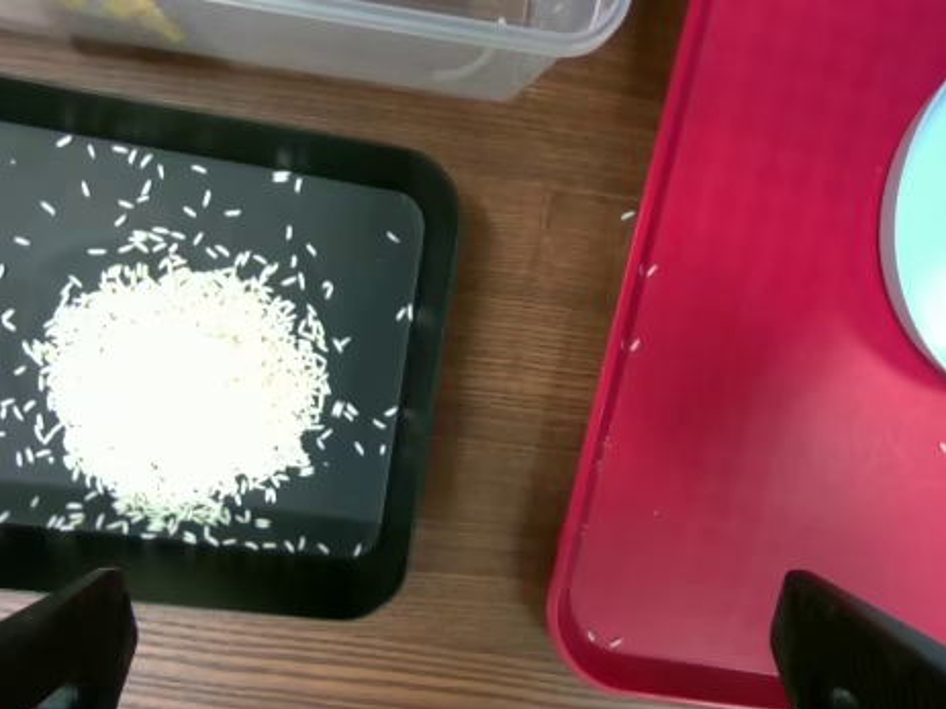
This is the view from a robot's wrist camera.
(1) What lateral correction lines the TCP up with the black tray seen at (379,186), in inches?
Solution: Best guess: 1.3 in left.
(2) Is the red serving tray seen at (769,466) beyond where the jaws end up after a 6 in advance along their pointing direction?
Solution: Yes
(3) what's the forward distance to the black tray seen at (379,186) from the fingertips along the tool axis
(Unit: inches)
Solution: 8.5 in.
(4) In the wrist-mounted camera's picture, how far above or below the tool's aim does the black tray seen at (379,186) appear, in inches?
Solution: 0.7 in up relative to the gripper axis.
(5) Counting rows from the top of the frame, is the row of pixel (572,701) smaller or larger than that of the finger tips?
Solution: The row number is larger for pixel (572,701).
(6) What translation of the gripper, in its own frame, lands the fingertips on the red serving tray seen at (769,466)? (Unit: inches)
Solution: Using the gripper's own axes, the move from the fingertips to the red serving tray seen at (769,466) is 6.0 in right, 4.5 in down and 7.9 in forward.
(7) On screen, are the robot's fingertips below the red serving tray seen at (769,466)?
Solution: Yes.
